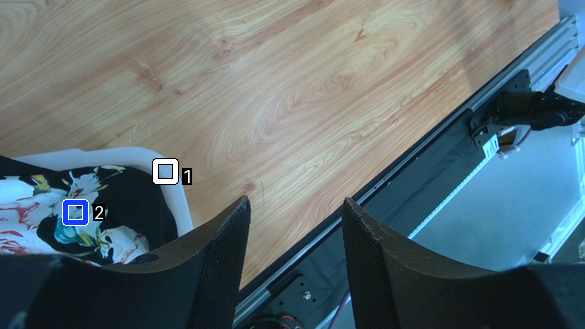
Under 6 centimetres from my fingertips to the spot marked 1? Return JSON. {"estimate": false}
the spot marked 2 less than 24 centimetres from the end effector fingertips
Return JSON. {"estimate": true}
